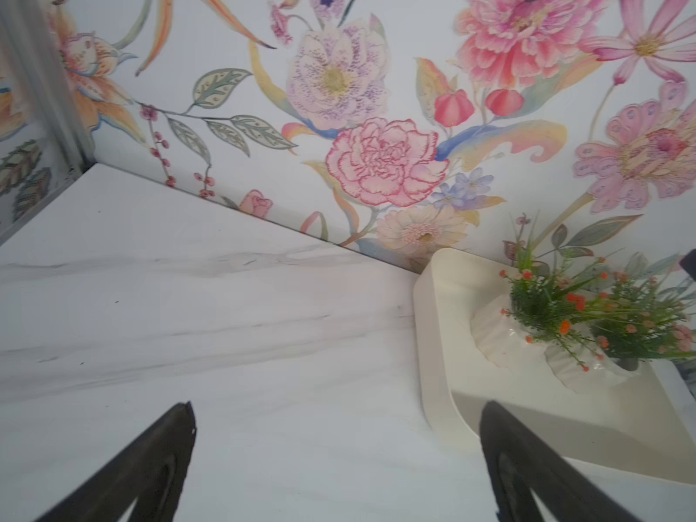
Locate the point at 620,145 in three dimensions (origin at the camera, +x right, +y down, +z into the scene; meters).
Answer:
(0.310, -0.123, 0.342)

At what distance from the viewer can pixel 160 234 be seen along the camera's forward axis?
397mm

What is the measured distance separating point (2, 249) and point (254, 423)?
343mm

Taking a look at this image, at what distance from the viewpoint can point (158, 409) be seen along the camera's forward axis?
0.955 ft

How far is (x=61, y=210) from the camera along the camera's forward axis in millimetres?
368

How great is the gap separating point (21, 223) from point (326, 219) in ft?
1.405

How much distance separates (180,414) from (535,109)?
1.322 feet

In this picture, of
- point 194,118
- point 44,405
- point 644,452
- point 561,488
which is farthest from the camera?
point 644,452

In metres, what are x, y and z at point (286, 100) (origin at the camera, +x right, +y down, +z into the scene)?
(-0.075, -0.184, 0.351)

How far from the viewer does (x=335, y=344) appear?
1.290ft

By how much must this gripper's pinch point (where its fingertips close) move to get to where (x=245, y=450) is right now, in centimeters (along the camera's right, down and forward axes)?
(-10.1, 13.1, 20.1)

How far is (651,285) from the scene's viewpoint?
0.423 meters

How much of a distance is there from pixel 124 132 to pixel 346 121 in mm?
328

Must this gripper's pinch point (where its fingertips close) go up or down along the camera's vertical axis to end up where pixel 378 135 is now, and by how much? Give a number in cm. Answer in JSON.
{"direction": "up", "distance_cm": 19.8}

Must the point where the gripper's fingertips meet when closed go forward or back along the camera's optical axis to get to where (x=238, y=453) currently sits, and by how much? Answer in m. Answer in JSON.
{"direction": "forward", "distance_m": 0.197}

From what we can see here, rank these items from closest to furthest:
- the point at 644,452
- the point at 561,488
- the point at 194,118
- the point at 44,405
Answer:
the point at 561,488 → the point at 44,405 → the point at 194,118 → the point at 644,452

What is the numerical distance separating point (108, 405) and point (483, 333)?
473 millimetres

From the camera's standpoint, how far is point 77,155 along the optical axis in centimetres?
41.7

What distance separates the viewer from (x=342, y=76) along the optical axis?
0.325 meters

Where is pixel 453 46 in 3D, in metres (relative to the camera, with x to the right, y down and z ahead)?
(0.105, -0.202, 0.294)

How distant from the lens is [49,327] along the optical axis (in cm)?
29.7

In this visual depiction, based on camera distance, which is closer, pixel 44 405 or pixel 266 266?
pixel 44 405

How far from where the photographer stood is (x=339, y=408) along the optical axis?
350 mm

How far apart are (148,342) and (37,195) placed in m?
0.301

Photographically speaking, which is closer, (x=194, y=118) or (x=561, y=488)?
(x=561, y=488)

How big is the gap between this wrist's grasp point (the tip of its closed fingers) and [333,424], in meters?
0.273

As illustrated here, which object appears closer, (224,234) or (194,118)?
(194,118)
